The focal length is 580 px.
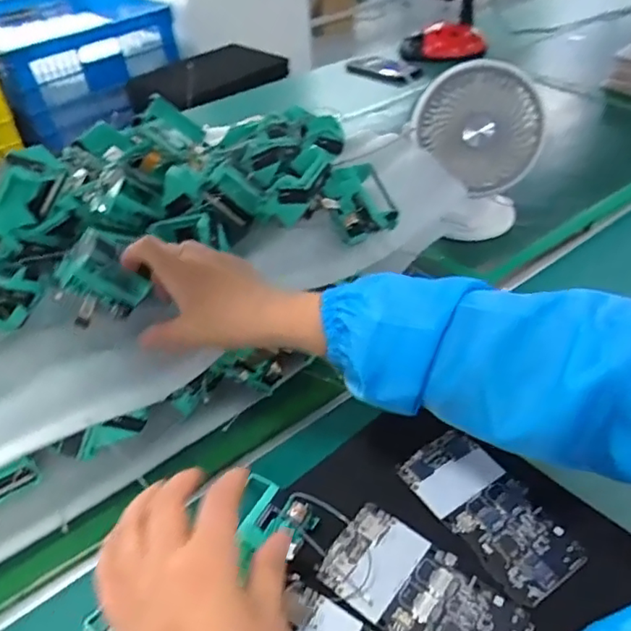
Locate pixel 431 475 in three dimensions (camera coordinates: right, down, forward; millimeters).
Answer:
(89, 123, 444)

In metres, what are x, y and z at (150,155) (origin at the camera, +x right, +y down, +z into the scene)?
(-0.177, -0.171, 0.621)

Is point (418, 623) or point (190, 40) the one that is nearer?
point (418, 623)

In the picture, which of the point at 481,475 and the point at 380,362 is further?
the point at 481,475

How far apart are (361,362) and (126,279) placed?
0.23 meters

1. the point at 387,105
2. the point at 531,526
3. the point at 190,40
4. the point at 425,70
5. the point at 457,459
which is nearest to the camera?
the point at 531,526

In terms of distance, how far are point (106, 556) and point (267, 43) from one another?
1.74 meters

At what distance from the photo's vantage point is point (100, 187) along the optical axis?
1.835ft

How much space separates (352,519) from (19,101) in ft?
4.86

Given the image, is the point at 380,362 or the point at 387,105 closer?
the point at 380,362

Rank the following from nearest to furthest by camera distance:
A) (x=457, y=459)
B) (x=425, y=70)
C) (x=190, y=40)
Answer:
1. (x=457, y=459)
2. (x=425, y=70)
3. (x=190, y=40)

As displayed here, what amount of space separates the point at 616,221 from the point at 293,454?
0.57 m

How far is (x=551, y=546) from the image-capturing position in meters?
0.40

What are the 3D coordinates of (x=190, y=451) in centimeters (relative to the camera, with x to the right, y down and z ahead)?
(-10.8, 11.8, 50.3)

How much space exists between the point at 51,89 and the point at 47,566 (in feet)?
4.71

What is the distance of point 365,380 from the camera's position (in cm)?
39.8

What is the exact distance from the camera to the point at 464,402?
14.94 inches

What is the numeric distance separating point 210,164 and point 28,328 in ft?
0.76

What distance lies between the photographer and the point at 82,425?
0.43 meters

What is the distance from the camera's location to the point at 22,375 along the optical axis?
47.2 cm

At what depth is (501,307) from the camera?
0.38 m

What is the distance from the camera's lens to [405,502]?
0.43 metres

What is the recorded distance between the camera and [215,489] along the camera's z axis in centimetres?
31.3
